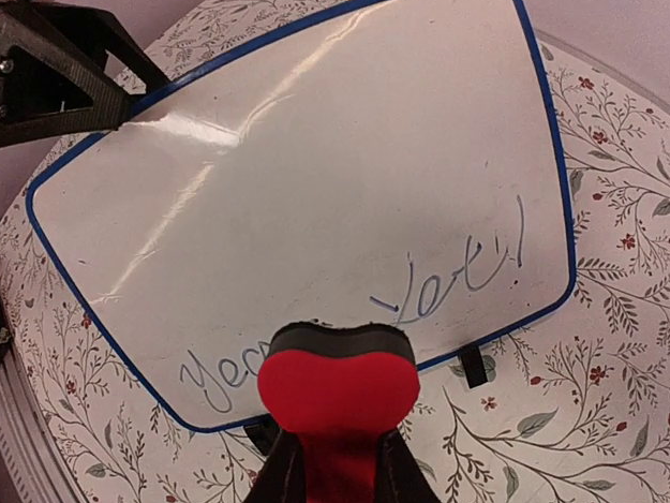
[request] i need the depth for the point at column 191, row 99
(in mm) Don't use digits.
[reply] One hundred fifty-three millimetres
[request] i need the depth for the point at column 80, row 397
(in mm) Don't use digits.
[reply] Two hundred ninety-four millimetres
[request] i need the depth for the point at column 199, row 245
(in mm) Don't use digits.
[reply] One hundred eighty-seven millimetres
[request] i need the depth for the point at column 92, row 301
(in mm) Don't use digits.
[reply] One hundred ninety millimetres
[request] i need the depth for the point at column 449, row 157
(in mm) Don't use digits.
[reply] One hundred sixty-eight millimetres
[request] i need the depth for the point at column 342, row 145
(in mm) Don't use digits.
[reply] One hundred sixty-six millimetres
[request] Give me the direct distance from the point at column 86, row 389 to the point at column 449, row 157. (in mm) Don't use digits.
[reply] Three hundred eighty-four millimetres
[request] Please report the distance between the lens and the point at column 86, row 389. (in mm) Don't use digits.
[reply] Two hundred ninety-six millimetres
